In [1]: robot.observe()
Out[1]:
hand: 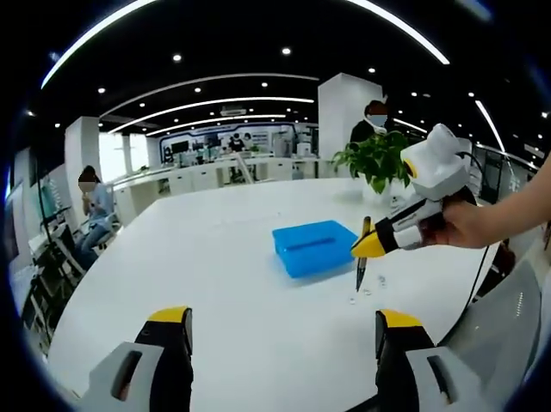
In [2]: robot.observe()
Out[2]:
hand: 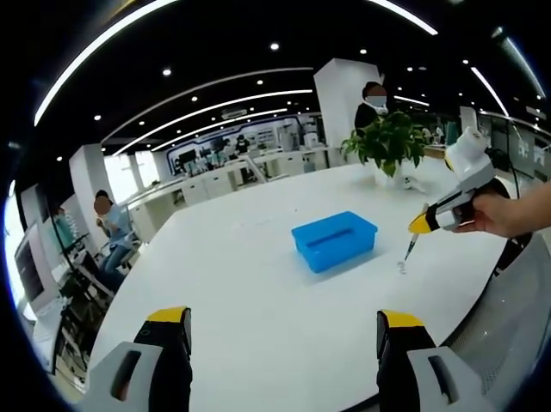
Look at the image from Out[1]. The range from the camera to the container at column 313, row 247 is 1.4 feet.
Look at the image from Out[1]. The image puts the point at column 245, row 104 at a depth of 14.9 feet.
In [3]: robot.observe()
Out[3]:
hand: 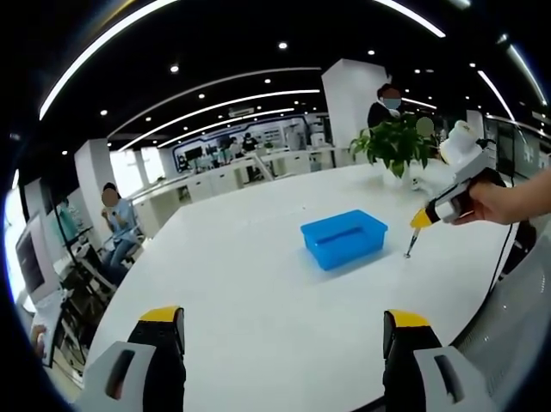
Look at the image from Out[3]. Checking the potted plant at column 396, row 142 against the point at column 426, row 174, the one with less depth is the potted plant at column 396, row 142.
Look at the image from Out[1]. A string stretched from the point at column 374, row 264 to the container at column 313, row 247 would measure 0.5 feet.
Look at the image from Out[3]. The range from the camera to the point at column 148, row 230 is 8.3 feet.
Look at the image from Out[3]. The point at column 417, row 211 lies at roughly 1.6 feet from the camera.
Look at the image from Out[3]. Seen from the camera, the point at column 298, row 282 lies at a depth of 1.1 feet.
